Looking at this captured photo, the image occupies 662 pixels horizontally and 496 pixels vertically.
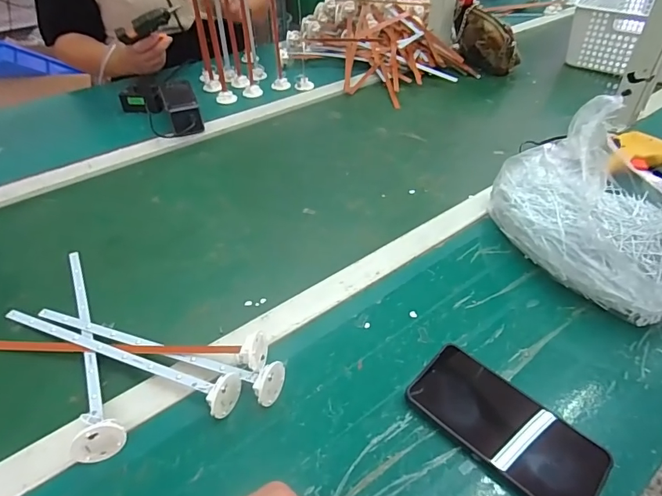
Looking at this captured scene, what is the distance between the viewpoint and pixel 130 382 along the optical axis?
17.18 inches

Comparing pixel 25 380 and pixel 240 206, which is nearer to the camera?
pixel 25 380

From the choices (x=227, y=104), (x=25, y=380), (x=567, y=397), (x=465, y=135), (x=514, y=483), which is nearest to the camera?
(x=514, y=483)

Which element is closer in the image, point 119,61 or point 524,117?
point 524,117

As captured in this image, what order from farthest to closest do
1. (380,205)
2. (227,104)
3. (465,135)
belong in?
(227,104), (465,135), (380,205)

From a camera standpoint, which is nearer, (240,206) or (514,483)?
(514,483)

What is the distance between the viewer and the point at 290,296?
0.507 metres

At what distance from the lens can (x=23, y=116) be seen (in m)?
0.812

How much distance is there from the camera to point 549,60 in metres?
1.033

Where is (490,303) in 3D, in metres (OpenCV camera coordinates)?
(0.179, 0.061, 0.483)

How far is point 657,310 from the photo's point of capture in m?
0.412

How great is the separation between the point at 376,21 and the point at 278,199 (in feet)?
2.063

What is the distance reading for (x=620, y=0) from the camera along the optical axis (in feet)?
3.659

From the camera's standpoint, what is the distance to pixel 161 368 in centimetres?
42.5

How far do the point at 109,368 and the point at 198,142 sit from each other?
1.422 feet

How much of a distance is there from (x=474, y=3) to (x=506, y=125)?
339mm

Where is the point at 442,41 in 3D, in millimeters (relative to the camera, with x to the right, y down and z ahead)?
(262, -483, 1015)

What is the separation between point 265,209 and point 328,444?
353mm

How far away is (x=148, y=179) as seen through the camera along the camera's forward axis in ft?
2.246

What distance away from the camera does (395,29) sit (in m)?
1.024

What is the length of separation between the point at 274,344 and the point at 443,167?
0.415 m

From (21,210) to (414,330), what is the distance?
1.854 feet

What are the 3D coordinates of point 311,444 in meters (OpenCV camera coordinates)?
(-0.016, 0.168, 0.378)
